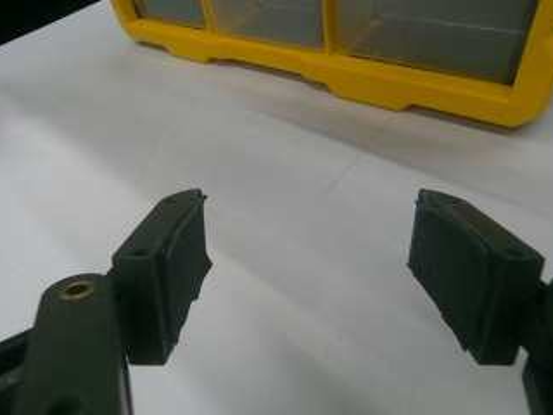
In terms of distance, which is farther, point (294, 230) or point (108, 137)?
point (108, 137)

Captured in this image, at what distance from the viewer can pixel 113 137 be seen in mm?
284

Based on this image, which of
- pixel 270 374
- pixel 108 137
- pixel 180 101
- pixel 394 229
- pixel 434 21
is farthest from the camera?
pixel 180 101

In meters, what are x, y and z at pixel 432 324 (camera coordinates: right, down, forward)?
(0.062, 0.046, 0.148)

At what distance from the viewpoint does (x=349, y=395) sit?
136mm

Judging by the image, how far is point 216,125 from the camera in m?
0.273

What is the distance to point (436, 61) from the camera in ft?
0.725

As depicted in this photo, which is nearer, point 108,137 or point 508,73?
point 508,73

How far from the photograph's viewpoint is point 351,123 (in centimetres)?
24.8

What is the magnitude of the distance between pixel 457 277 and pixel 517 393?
0.252 ft

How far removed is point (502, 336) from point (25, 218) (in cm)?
25.7

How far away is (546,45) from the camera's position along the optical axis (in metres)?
0.171

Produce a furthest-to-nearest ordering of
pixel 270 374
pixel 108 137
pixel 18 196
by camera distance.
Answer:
pixel 108 137 → pixel 18 196 → pixel 270 374

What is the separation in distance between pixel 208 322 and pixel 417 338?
87 millimetres

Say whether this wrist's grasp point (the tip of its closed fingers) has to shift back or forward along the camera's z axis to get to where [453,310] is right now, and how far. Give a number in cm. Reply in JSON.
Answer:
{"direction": "back", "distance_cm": 2.7}

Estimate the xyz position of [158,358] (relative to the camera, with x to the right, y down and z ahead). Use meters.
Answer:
(-0.024, 0.031, 0.077)

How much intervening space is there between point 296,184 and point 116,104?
0.195 meters

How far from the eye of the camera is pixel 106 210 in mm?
227

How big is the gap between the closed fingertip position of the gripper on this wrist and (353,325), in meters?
0.063

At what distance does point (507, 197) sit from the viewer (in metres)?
0.185

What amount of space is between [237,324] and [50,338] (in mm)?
111

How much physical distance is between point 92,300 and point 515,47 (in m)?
0.221

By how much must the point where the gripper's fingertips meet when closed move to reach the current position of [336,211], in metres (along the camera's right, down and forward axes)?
(0.022, -0.004, 0.085)

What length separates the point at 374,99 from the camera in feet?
0.820

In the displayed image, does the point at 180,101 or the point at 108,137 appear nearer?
the point at 108,137

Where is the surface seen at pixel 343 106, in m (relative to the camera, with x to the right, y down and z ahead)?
(0.047, -0.071, 0.263)

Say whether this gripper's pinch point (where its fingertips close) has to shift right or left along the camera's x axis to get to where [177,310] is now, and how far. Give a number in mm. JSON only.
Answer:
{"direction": "left", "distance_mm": 31}
